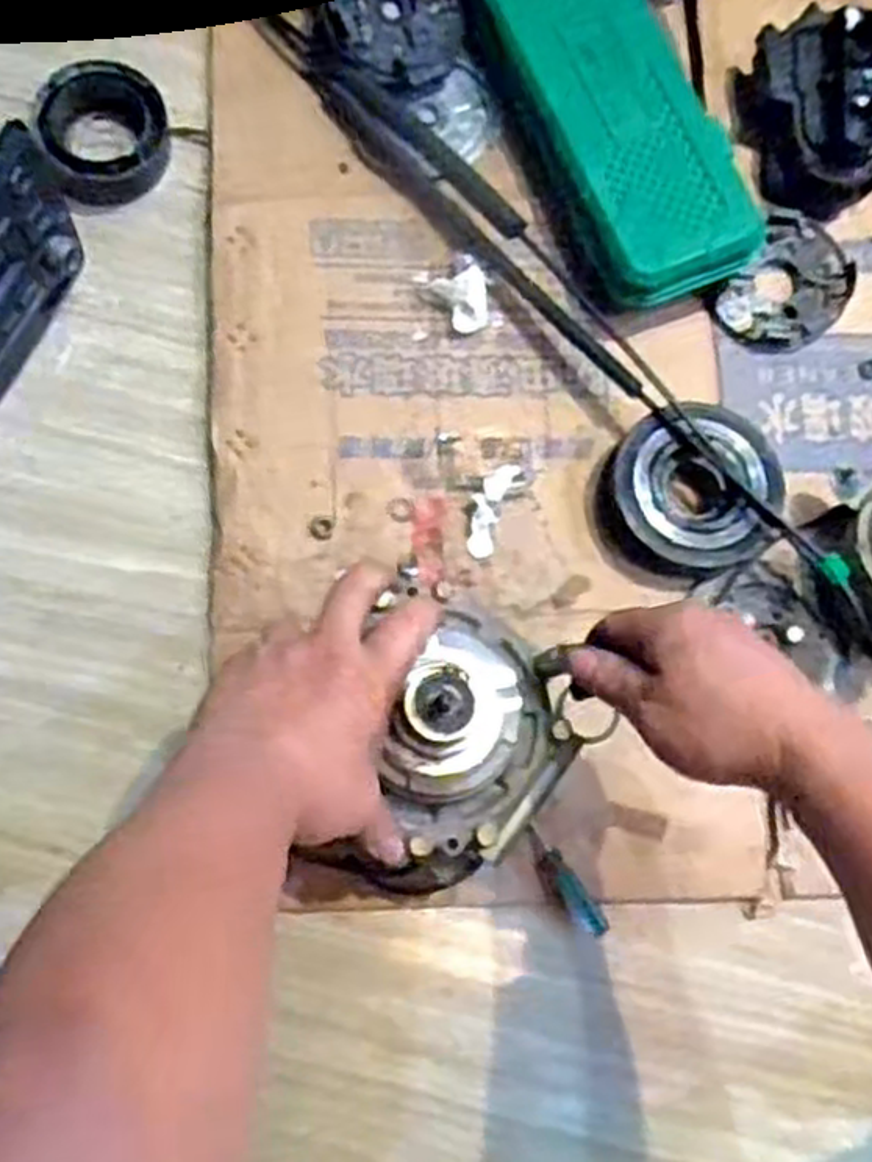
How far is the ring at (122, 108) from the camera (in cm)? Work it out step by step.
Opposite edges: (101, 59), (101, 207)
Real size ≈ 9.9 cm
Size in pixels = 207 − 59 = 148 px
Focal length ≈ 1100 px
Distance = focal length × real size ÷ size in pixels = 1100 × 9.9 ÷ 148 = 73.6 cm
